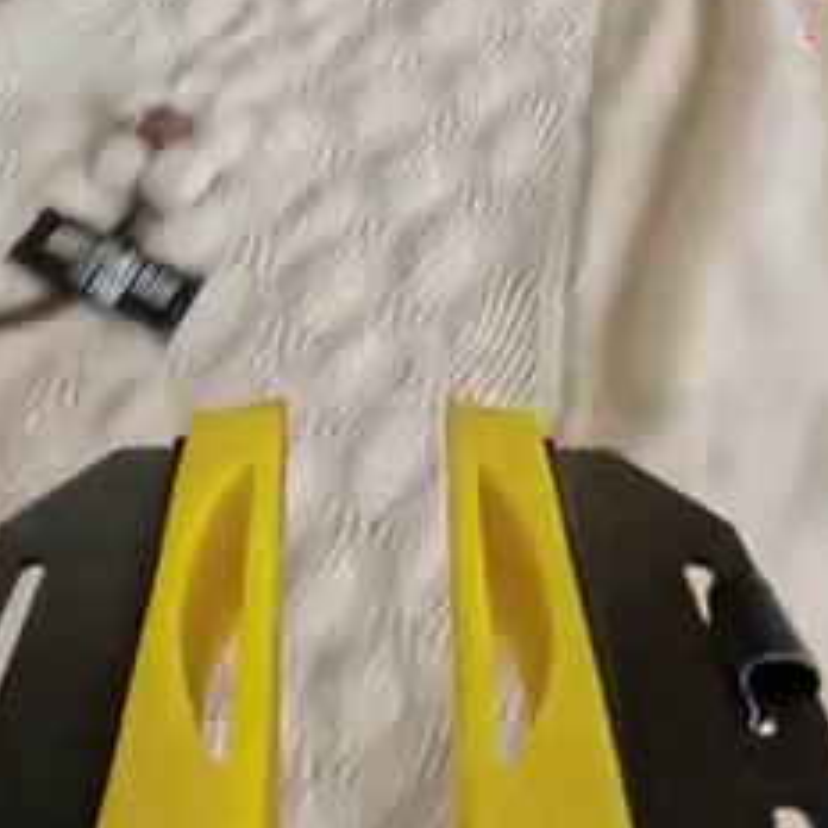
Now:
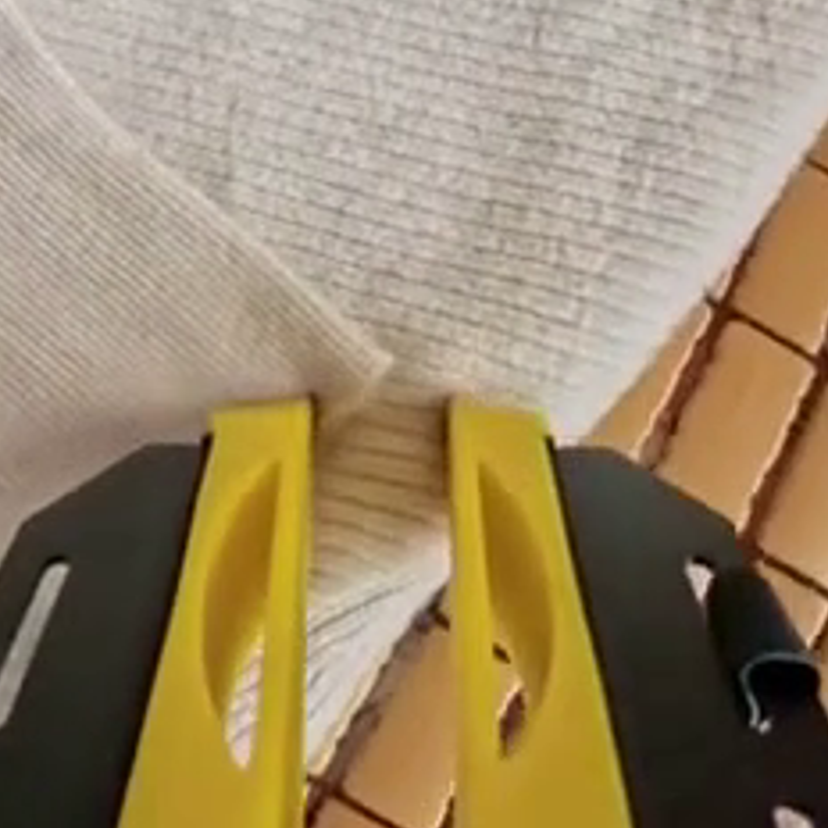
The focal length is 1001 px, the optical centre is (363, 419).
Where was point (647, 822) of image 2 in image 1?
on the gripper
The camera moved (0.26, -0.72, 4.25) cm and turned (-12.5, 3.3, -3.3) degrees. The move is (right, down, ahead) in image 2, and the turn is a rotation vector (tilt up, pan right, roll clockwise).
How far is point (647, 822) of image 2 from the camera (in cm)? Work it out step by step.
Match in image 1: it moves with the camera, so can't triangulate
Estimated depth: about 7.1 cm
